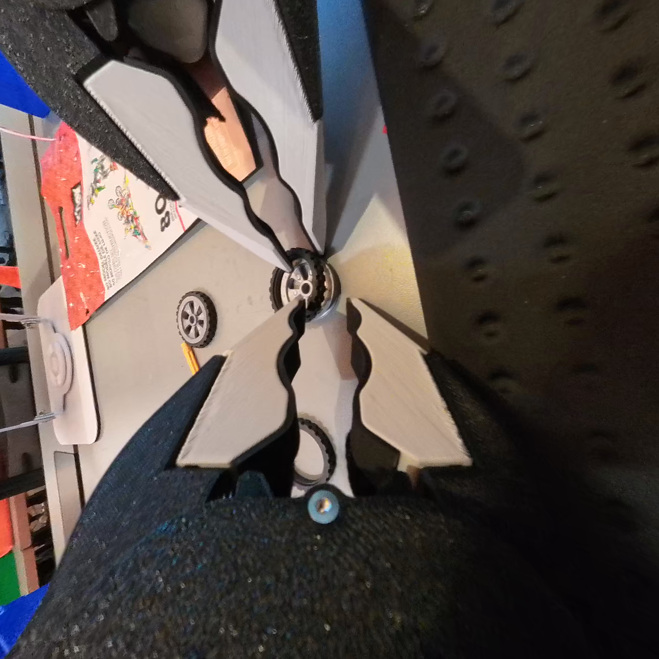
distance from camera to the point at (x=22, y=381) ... 1049 millimeters
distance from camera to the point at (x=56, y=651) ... 37 millimeters
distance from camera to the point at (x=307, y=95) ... 102 millimeters
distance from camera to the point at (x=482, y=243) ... 104 millimeters
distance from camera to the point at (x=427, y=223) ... 116 millimeters
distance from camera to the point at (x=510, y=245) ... 100 millimeters
